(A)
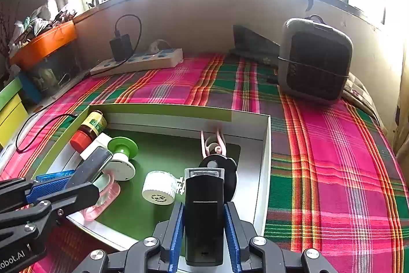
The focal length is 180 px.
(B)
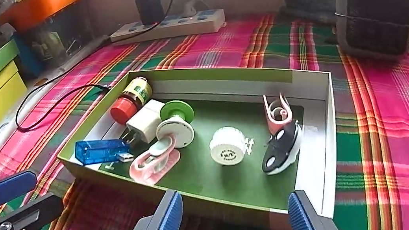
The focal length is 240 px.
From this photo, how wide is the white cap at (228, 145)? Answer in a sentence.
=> The breadth of the white cap at (228, 145) is about 3.0 centimeters.
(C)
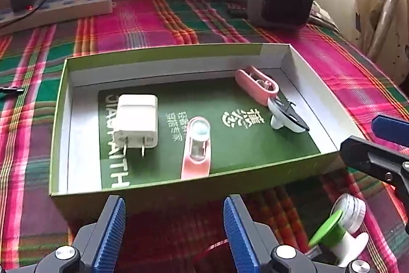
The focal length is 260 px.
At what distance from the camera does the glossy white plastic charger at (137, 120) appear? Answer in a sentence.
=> Seen from the camera, the glossy white plastic charger at (137, 120) lies at a depth of 19.7 centimeters.
